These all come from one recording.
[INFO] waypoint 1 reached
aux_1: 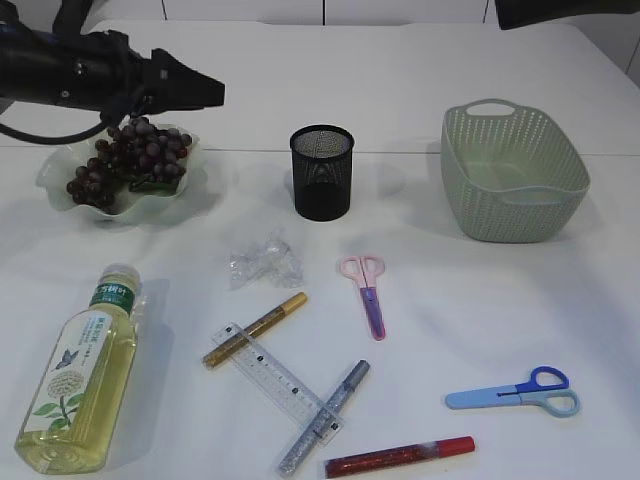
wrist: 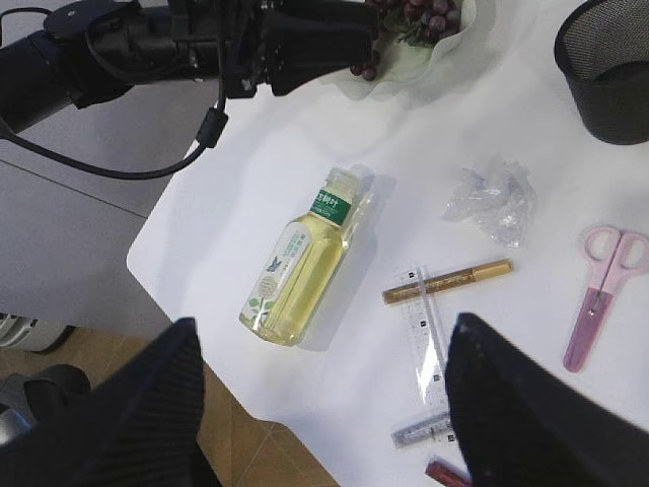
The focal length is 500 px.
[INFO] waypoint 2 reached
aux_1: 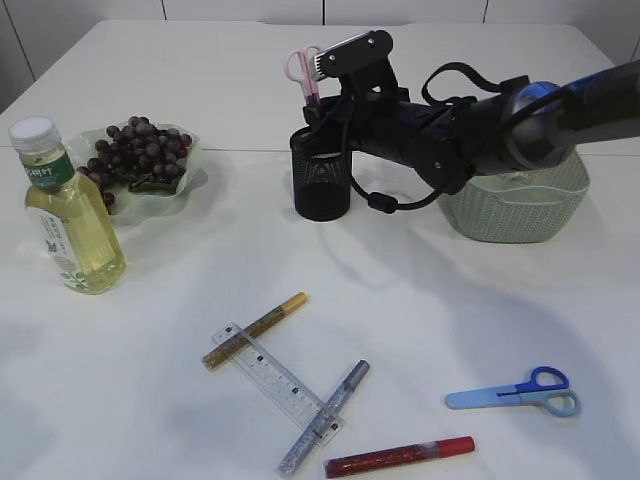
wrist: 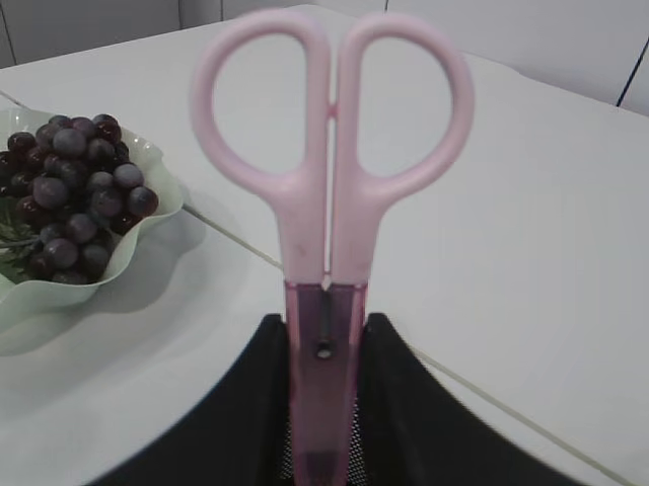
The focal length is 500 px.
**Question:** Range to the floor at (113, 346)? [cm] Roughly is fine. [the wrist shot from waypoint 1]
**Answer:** 213

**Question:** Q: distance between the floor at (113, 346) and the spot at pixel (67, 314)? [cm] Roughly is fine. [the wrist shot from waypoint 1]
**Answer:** 83

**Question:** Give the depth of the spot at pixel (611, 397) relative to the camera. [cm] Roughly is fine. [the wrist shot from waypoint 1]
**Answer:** 38

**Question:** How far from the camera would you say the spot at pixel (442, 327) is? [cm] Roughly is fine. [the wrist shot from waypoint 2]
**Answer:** 33

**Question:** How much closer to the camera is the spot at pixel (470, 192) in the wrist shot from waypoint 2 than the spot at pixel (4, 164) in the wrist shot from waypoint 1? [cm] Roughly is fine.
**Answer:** 62

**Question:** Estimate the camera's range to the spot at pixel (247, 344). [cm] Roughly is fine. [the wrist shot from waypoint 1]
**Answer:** 62

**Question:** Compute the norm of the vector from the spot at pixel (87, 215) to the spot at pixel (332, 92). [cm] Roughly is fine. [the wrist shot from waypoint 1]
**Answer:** 83

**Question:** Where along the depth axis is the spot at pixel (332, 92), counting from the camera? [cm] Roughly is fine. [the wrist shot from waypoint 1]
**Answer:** 68

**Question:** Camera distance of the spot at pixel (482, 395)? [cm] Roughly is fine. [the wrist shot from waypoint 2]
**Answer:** 29

